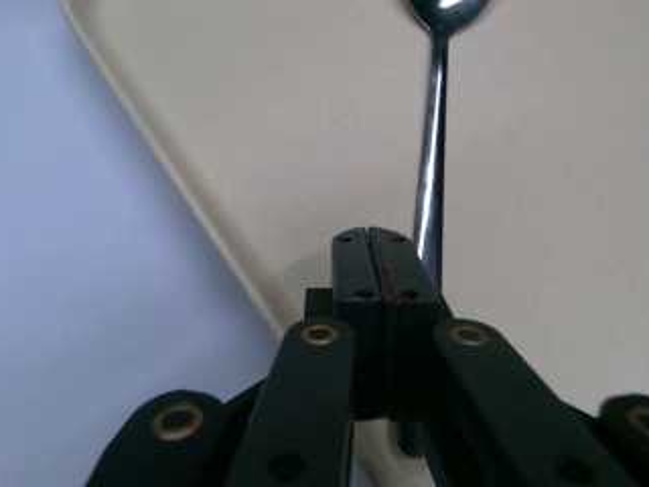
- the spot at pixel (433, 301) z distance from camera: 78 mm
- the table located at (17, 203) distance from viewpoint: 132 mm
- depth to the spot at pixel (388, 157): 139 mm
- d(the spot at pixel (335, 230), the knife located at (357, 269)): knife not found
